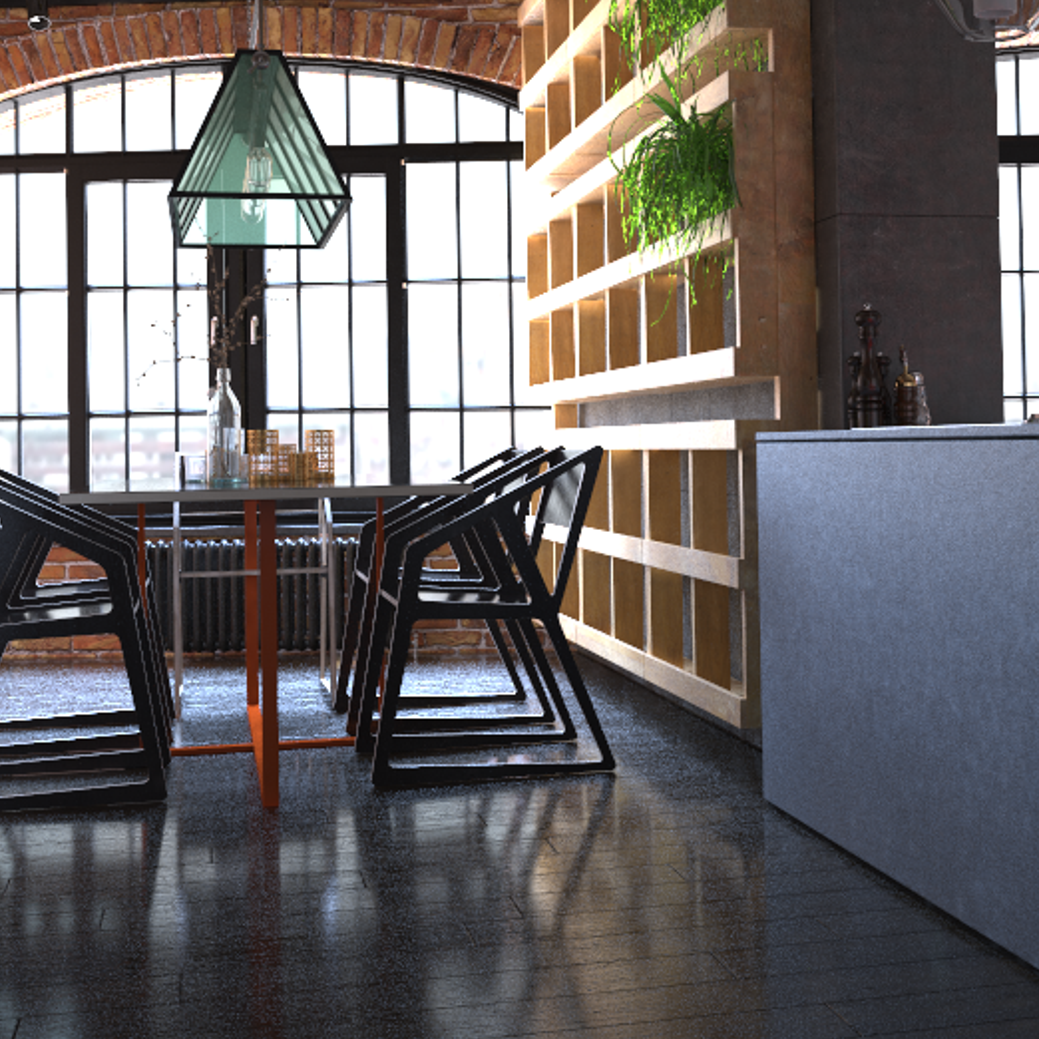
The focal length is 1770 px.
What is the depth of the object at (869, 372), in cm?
393.1
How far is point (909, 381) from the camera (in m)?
3.935
